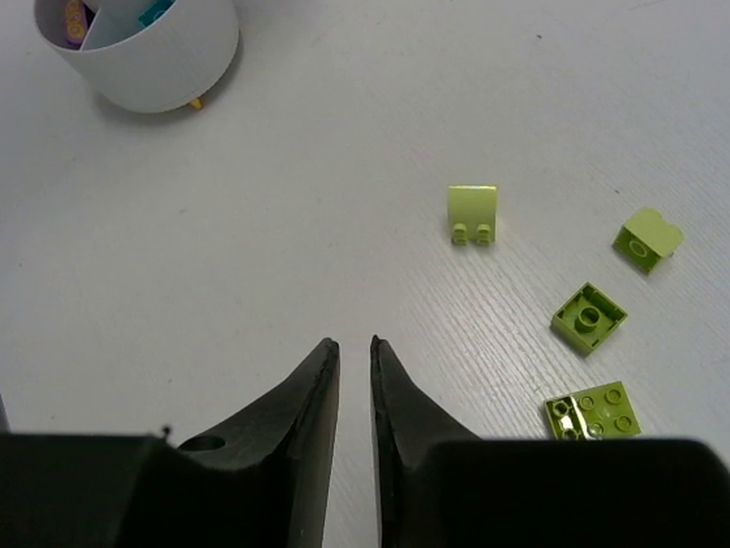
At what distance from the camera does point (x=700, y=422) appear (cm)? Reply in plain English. About 29.9 cm from the camera.
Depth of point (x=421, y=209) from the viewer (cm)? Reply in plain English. 39.2 cm or so.
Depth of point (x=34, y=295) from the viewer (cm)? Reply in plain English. Depth: 44.6 cm.
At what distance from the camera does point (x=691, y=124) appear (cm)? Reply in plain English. 36.7 cm from the camera.
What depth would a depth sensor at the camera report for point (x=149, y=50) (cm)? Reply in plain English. That's 40.2 cm.
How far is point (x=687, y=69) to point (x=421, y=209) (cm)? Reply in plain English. About 22.7 cm.
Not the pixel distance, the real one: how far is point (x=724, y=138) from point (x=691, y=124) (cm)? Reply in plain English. Around 2.4 cm, point to point.
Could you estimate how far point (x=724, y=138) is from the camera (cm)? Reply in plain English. 35.8 cm or so.
